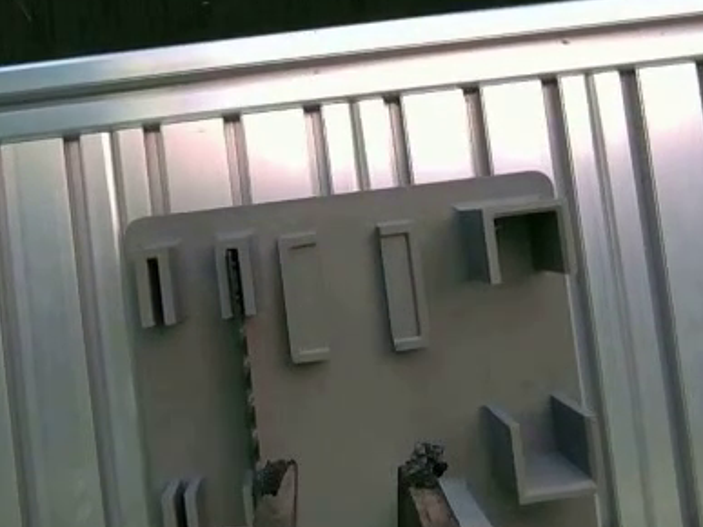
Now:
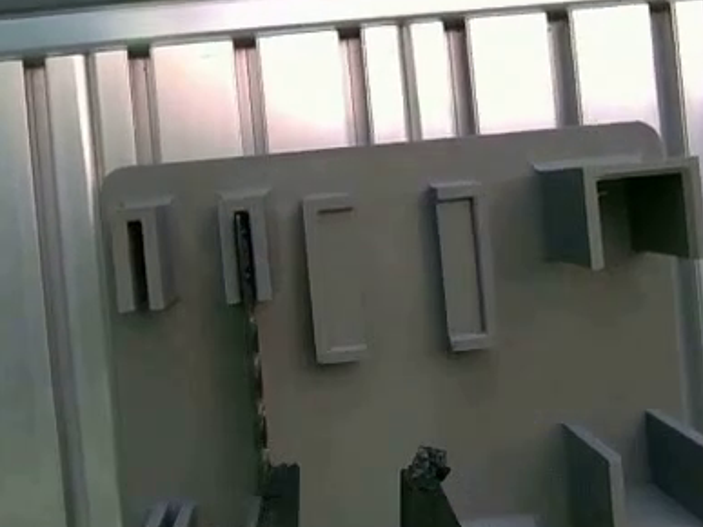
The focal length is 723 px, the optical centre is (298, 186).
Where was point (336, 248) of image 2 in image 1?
[305, 273]
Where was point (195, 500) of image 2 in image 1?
[202, 473]
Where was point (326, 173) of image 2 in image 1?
[296, 217]
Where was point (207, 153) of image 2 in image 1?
[205, 204]
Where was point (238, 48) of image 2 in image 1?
[227, 122]
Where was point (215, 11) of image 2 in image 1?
[208, 96]
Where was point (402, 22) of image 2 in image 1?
[352, 100]
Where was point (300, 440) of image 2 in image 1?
[282, 422]
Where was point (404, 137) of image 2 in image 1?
[356, 187]
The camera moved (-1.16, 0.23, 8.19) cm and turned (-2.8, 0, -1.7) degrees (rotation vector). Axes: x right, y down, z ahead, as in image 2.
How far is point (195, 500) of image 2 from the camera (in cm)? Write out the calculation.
Match in image 1: (202, 473)
Lens distortion: small
Without the rotation = (202, 473) rotated by (2.8, 0, 1.7) degrees = (196, 430)
Disparity in y = 430 - 500 = -70 px
Pixels from centre = 430 - 186 = 244 px
Depth = (focal length * move down - pixels from centre * move ahead) / disparity = (723 * 0.23 - 244 * 8.19) / (-70) = (166.29 - 1998.36) / (-70) = -1832.07 / (-70) = 26.2 cm
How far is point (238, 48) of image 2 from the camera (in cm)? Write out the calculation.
Match in image 1: (227, 122)
Lens distortion: small
Without the rotation = (227, 122) rotated by (2.8, 0, 1.7) degrees = (229, 84)
Disparity in y = 84 - 48 = 36 px
Pixels from centre = 84 - 186 = -102 px
Depth = (focal length * move down - pixels from centre * move ahead) / disparity = (723 * 0.23 - (-102) * 8.19) / 36 = (166.29 - (-835.38)) / 36 = 1001.67 / 36 = 27.8 cm
